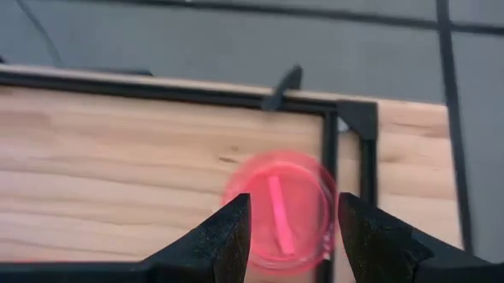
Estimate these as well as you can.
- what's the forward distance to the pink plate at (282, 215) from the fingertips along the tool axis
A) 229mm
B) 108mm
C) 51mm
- A) 229mm
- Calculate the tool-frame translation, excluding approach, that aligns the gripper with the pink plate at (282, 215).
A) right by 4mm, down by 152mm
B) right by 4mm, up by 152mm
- A) right by 4mm, down by 152mm
